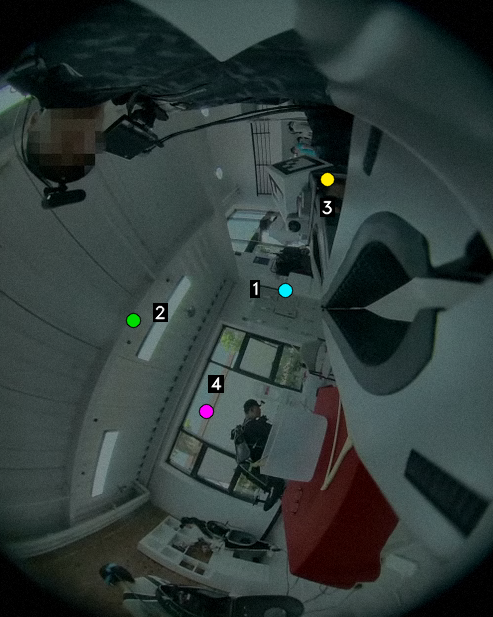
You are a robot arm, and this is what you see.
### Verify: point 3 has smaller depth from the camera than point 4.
yes

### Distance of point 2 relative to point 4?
approximately 2.70m

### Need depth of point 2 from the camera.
approximately 1.53m

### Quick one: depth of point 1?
approximately 3.37m

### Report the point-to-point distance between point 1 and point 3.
approximately 3.35m

